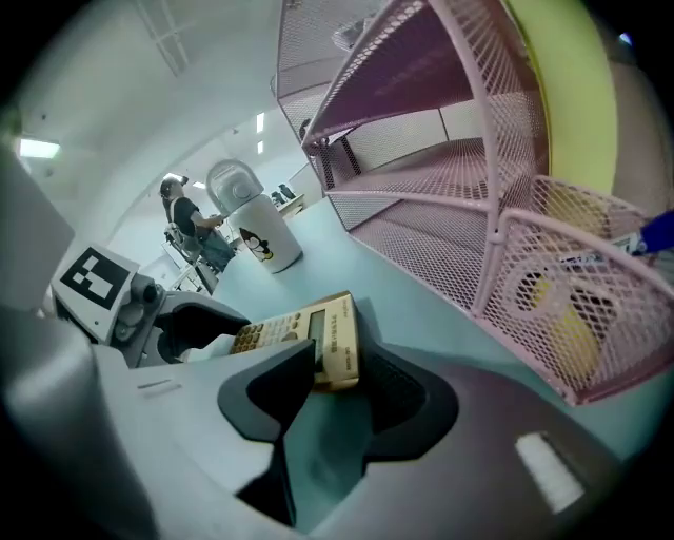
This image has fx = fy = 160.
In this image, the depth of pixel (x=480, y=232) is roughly 136 mm.
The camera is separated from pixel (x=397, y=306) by 126 mm.
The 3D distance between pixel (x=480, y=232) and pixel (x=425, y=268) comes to 81 mm.
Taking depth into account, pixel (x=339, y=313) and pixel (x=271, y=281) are 198 mm apart.
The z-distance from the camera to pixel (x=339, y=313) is 121 mm.
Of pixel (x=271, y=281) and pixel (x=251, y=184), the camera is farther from pixel (x=271, y=281).
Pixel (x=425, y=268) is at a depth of 139 mm.
